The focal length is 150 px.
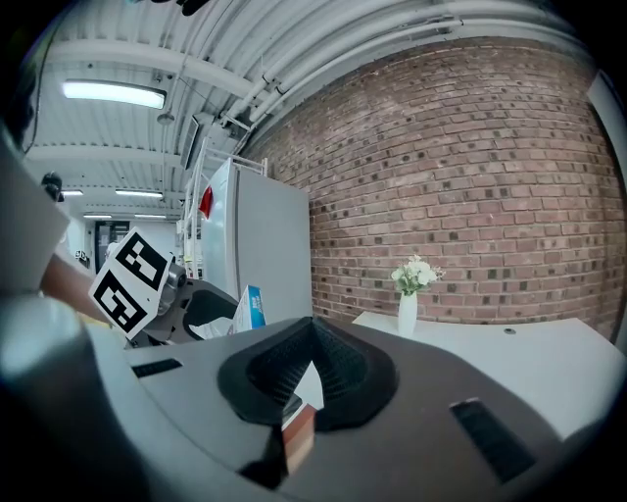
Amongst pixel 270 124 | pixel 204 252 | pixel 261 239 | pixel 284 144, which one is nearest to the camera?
pixel 261 239

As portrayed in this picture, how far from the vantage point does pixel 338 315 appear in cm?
91.8

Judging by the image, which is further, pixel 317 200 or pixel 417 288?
pixel 317 200

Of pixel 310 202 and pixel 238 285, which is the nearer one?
pixel 238 285

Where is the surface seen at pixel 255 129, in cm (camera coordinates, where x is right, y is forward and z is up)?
(-80.9, 164.1, 159.9)

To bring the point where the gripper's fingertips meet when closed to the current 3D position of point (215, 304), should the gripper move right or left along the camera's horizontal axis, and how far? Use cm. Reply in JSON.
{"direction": "left", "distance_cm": 14.9}

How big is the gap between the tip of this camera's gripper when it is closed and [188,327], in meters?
0.150

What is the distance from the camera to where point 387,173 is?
27.80 inches

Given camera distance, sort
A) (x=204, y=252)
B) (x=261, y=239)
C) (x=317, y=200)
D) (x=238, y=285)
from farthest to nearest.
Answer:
(x=317, y=200) > (x=204, y=252) > (x=261, y=239) > (x=238, y=285)

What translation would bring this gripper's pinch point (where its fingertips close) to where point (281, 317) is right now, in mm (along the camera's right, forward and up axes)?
(-174, 656, -334)

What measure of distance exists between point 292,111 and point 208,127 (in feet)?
3.654

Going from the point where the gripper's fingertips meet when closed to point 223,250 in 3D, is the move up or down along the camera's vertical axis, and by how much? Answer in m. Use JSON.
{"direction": "up", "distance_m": 0.038}

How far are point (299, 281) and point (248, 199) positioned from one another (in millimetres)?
544

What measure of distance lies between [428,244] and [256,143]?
216.6 cm

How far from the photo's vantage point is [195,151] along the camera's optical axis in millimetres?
1669

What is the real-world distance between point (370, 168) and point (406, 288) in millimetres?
665

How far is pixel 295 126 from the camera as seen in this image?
1.175m

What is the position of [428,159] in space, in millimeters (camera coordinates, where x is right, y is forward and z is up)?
(564, 564, 433)

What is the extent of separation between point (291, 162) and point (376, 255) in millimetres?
1048

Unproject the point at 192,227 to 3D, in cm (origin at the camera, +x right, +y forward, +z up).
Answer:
(-83.4, 84.5, 12.9)

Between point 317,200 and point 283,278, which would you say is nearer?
point 283,278

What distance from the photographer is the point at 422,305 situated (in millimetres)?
605

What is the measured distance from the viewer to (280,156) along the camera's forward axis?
130.0cm

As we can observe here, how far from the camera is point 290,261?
2.738ft

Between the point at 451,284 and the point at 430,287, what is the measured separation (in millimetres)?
98

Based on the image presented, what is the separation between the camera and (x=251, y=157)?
172.6 centimetres

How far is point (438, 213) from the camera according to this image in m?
0.562
